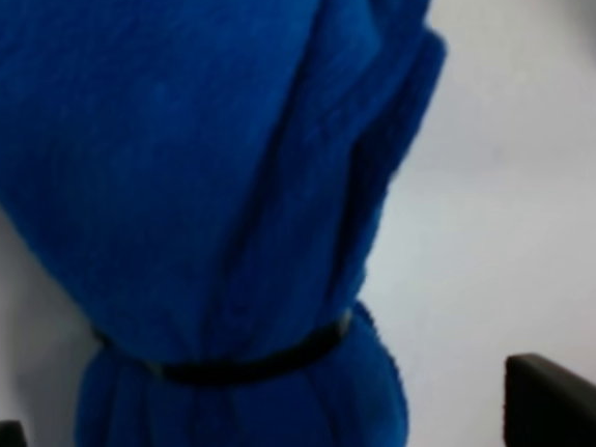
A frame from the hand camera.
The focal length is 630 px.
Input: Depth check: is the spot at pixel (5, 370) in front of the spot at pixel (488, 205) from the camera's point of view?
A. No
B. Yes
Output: B
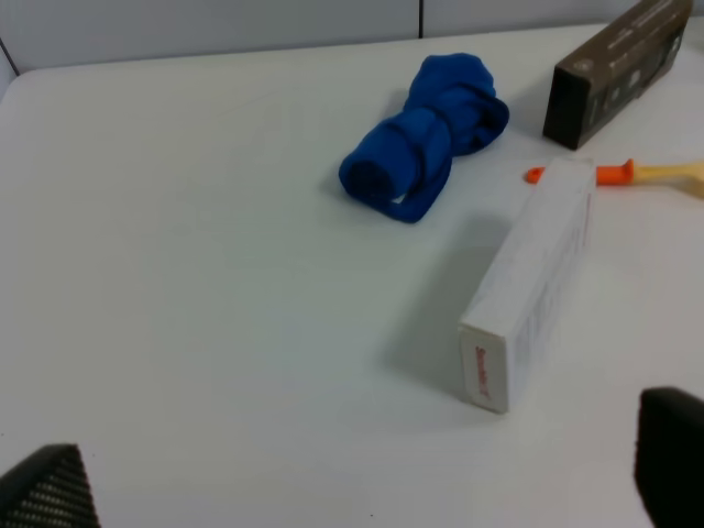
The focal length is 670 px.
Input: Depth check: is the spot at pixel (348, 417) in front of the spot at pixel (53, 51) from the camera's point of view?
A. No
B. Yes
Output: B
